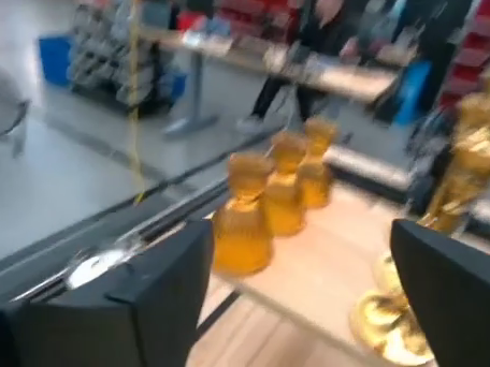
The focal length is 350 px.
How far ahead of your fingertips is the amber bell-shaped candle stick holder located at (243, 254), counting only the way the gripper faces? Tell me briefly. -> Looks like 154 millimetres.
What lateral offset separates the amber bell-shaped candle stick holder located at (243, 254) from the gripper's fingertips? Tell me briefly. -> Maybe 36 millimetres to the left.
